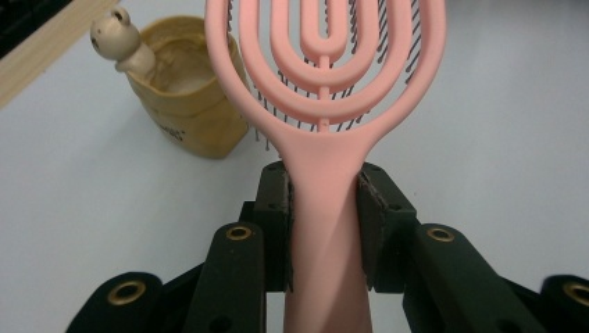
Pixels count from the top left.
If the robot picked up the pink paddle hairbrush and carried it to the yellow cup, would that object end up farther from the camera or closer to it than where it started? farther
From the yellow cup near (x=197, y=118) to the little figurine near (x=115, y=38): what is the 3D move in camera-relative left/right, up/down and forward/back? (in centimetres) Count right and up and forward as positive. -4.0, 4.3, -2.3
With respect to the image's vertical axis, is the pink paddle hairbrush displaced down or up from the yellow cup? down
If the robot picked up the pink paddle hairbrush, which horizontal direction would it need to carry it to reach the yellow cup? left
